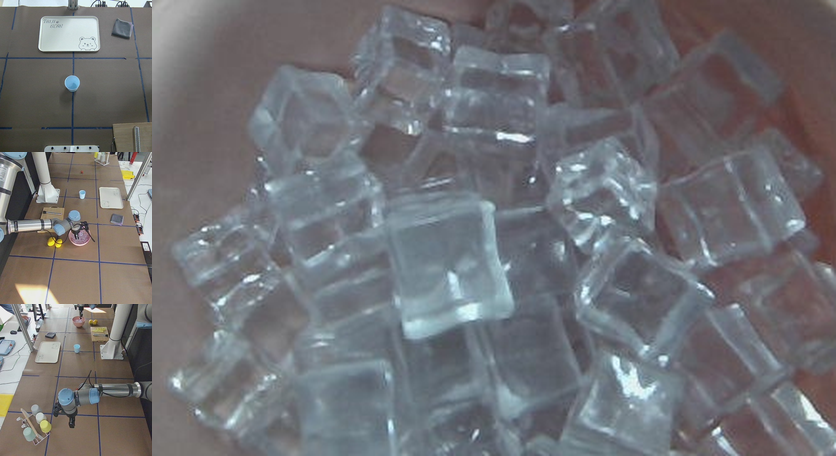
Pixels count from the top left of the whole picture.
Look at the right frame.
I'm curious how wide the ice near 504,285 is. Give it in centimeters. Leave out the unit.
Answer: 2.6
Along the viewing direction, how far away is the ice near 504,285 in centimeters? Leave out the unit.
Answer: 18.6
